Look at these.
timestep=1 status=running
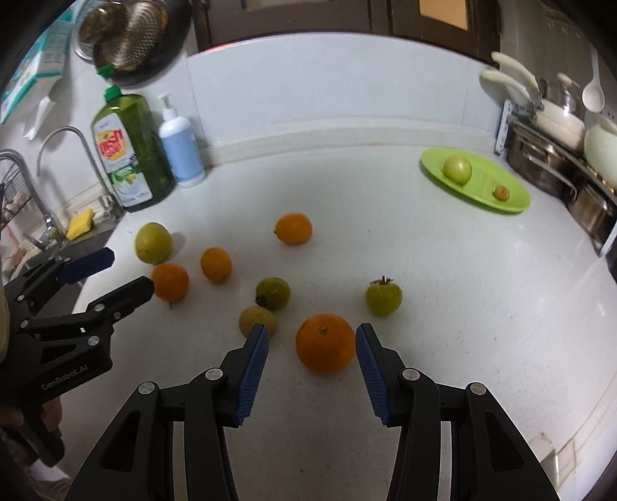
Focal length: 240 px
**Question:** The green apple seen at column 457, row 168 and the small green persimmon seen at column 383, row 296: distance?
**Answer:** Approx. 271 mm

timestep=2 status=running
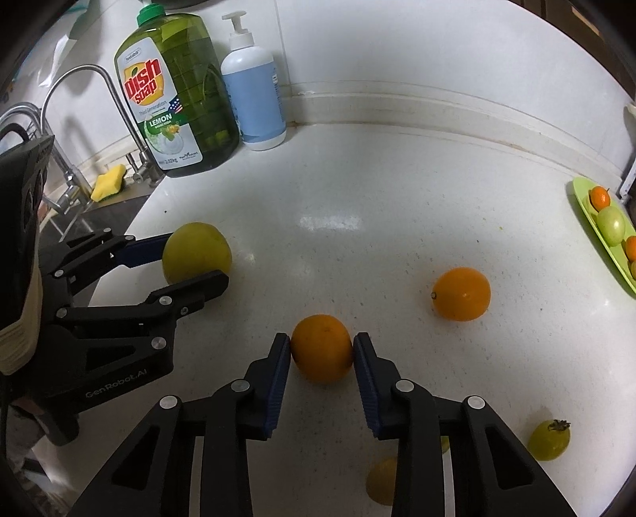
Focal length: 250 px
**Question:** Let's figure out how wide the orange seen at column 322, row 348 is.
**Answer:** Approx. 30 mm

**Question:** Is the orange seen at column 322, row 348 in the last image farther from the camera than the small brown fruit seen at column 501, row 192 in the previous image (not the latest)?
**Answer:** No

